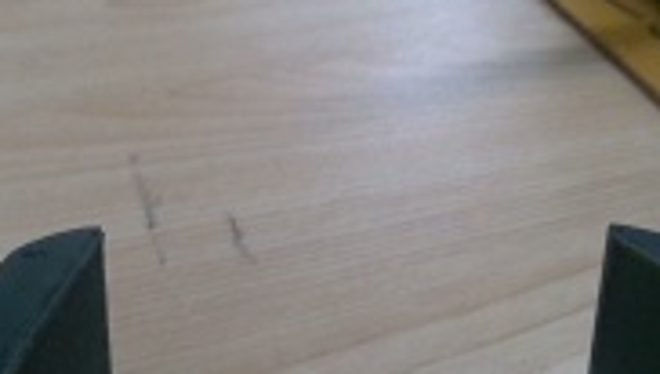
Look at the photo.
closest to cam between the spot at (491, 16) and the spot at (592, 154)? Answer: It looks like the spot at (592, 154) is nearer.
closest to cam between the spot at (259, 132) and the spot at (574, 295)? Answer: It looks like the spot at (574, 295) is nearer.
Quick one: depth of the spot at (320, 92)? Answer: Somewhere near 253 millimetres.
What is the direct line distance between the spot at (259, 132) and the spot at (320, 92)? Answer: About 28 millimetres apart.
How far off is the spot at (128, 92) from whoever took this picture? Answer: I'd estimate 244 millimetres.
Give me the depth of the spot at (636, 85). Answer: About 272 millimetres.
